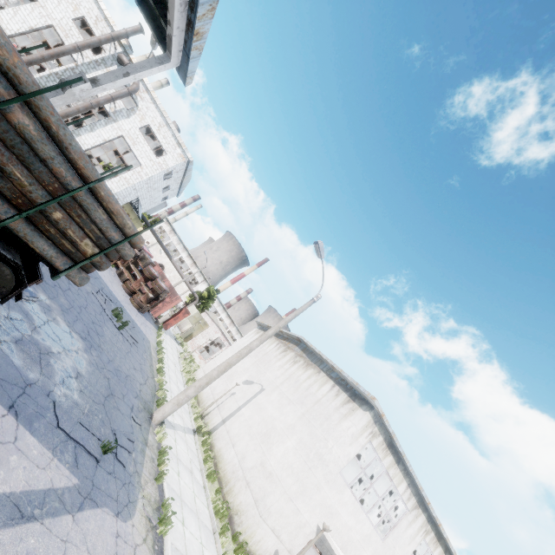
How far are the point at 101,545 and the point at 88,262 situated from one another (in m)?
5.44

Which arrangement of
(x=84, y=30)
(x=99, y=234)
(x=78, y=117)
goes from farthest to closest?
(x=78, y=117)
(x=84, y=30)
(x=99, y=234)

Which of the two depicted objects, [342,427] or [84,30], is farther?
[84,30]

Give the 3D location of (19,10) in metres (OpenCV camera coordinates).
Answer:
(-19.81, -20.48, 21.31)

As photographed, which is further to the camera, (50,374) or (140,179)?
(140,179)

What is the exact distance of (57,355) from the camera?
771cm

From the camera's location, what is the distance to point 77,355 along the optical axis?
8.77m

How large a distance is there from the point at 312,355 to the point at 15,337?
626 inches

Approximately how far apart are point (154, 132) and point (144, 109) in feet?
6.57

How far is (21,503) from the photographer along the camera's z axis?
14.0 feet

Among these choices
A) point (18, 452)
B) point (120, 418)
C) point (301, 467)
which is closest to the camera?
point (18, 452)

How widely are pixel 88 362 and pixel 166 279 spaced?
68.7ft

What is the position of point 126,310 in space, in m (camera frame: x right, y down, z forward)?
(-10.16, 2.24, 18.62)

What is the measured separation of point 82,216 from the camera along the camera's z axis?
224 inches

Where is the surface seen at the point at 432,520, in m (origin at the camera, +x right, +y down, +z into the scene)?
(8.77, 13.79, 15.73)

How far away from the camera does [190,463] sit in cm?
1173

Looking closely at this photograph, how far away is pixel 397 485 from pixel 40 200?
18575 millimetres

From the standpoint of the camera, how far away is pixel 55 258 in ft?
18.6

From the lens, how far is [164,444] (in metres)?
10.3

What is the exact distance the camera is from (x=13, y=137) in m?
4.38

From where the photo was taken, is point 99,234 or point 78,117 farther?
point 78,117

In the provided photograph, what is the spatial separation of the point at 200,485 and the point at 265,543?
3633mm

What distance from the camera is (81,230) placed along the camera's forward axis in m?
5.75
